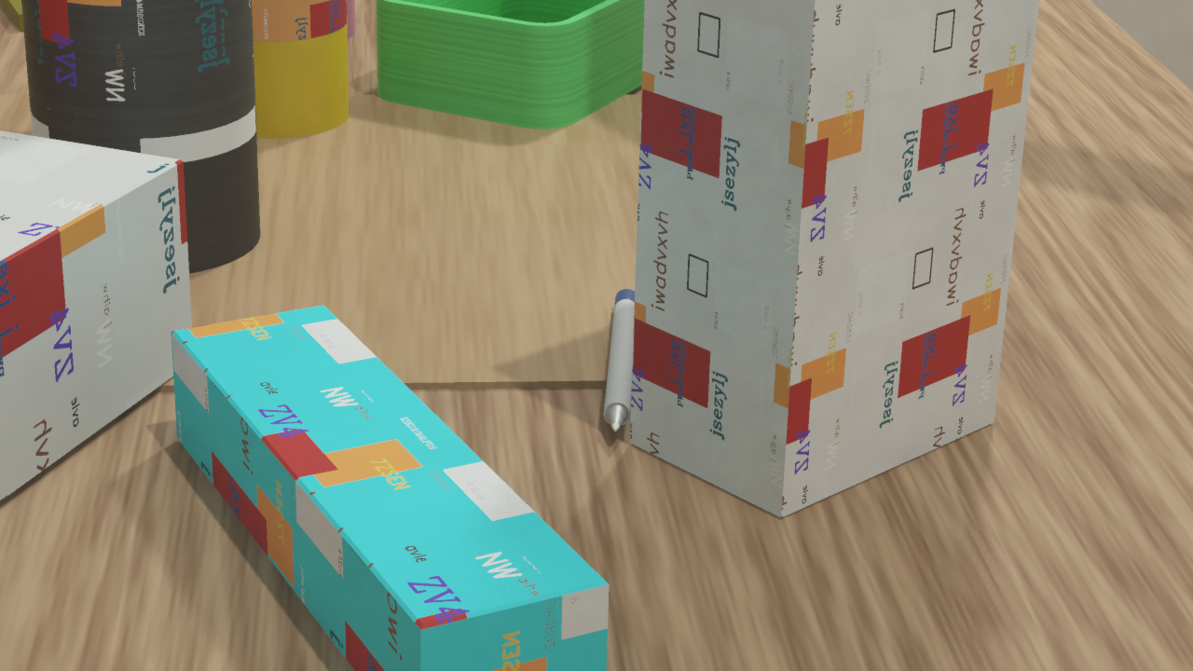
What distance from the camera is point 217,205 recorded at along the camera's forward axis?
0.750m

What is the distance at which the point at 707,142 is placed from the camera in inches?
23.15

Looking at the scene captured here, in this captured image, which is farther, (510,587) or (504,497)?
(504,497)

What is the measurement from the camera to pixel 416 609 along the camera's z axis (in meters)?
0.489

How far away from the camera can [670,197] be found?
0.605m

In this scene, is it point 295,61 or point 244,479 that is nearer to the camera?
point 244,479

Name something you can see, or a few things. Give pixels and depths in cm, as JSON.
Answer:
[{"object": "pen", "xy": [620, 362], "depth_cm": 67.5}]

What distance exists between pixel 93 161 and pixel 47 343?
7.1 centimetres

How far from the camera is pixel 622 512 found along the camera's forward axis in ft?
1.992

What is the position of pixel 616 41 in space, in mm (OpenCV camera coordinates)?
(8, -124, 932)

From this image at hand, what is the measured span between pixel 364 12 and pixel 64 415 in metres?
0.484

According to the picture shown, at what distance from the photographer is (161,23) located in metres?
0.715

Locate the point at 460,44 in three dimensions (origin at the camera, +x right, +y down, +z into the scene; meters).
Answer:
(-0.056, -0.119, 0.906)

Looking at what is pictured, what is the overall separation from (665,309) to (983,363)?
101 millimetres

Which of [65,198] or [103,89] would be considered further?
[103,89]

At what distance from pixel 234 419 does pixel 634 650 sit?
126 millimetres

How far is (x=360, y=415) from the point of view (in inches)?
22.79

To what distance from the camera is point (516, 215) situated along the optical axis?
0.811 metres
